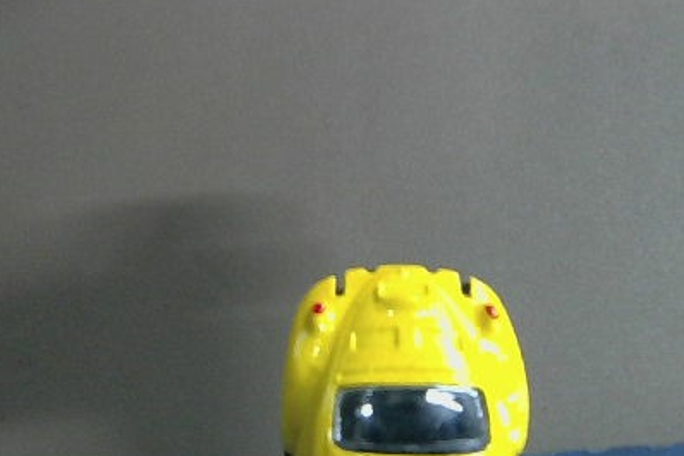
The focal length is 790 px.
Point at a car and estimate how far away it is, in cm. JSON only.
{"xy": [406, 396], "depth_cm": 13.8}
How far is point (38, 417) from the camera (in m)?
0.255
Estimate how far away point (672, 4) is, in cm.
26.7
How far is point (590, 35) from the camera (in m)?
0.266
